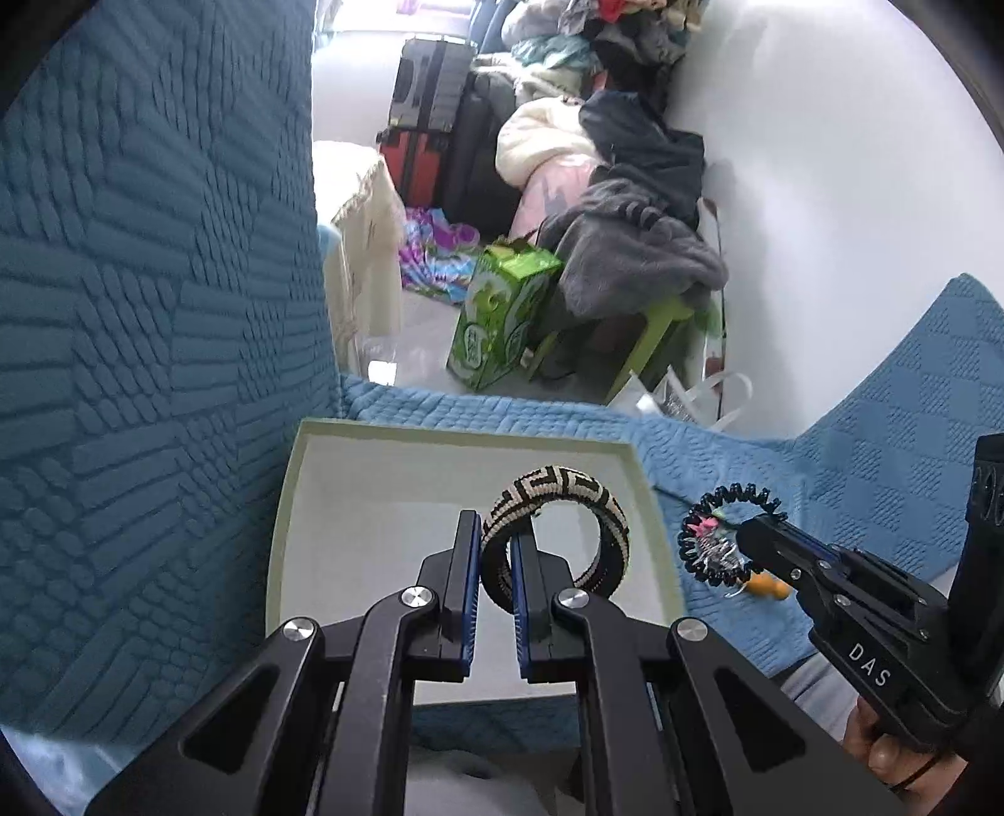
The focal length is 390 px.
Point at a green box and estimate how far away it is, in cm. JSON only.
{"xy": [510, 279], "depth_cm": 75.2}
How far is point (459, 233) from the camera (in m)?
1.360
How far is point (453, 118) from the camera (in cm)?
111.1
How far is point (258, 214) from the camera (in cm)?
16.5
